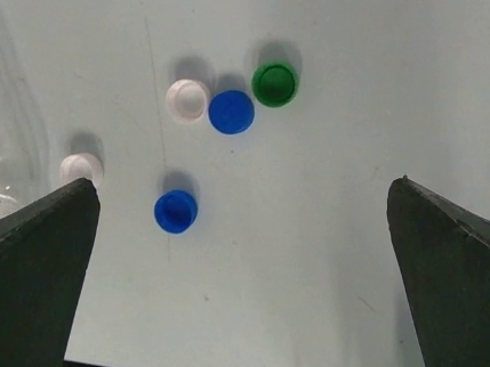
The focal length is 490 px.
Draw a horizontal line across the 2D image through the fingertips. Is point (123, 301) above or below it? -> Below
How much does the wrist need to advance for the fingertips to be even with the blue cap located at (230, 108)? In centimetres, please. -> 14.2cm
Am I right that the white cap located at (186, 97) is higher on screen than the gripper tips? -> Yes
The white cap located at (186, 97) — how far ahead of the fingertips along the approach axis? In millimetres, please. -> 157mm
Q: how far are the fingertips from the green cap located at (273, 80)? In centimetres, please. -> 18.7cm
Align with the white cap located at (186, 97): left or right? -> Left
